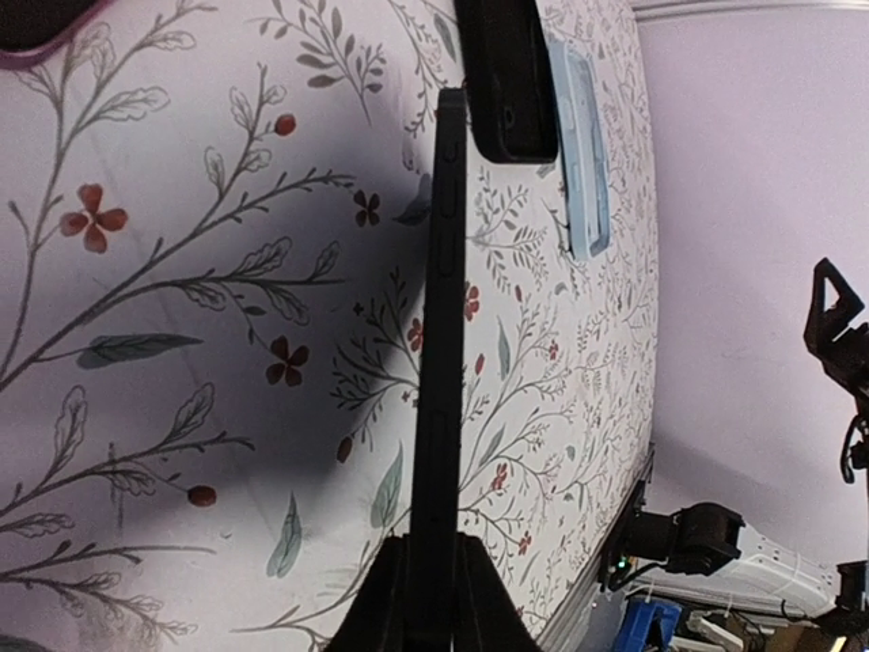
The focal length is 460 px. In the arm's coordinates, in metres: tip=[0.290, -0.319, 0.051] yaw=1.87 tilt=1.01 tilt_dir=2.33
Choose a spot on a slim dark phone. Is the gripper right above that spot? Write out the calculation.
Slim dark phone: pixel (511, 95)
Going straight down, the gripper lands at: (292, 496)
Error right in the image ≈ 0.127 m
Error up in the image ≈ 0.155 m
Image right, in the arm's axes = (cos(yaw), sin(yaw)) = (cos(1.87), sin(1.87)) = (-0.295, 0.956)
Image up, in the arm's axes = (-sin(yaw), cos(yaw)) = (-0.956, -0.295)
Move = error right × image right + error up × image up = 0.127 × (-0.295, 0.956) + 0.155 × (-0.956, -0.295) = (-0.186, 0.076) m
New position = tip + move = (0.290, -0.319) + (-0.186, 0.076) = (0.104, -0.243) m
Distance to move = √((-0.186)² + 0.076²) = 0.201 m
Lined up (within 0.02 m)? 0.201 ≥ 0.02, so no
